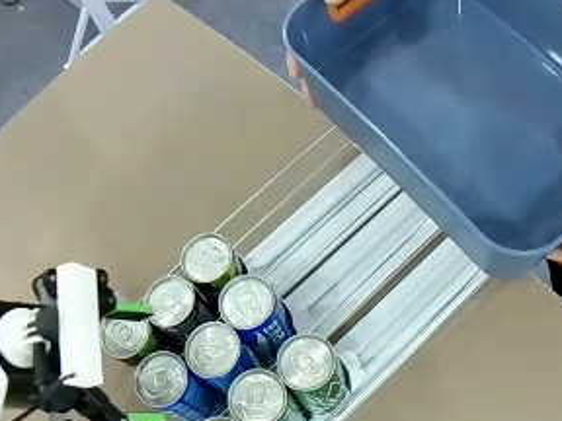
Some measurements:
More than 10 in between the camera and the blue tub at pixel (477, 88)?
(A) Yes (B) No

(A) Yes

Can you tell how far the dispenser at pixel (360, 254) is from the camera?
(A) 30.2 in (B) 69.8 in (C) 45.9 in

(A) 30.2 in

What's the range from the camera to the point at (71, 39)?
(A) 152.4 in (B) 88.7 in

(B) 88.7 in

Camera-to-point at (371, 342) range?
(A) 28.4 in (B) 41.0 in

(A) 28.4 in

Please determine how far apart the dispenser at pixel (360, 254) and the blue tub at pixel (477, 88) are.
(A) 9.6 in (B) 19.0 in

(A) 9.6 in

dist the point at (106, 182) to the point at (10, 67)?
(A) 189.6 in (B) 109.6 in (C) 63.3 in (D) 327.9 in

(C) 63.3 in

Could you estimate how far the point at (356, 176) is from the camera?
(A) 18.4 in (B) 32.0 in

(B) 32.0 in

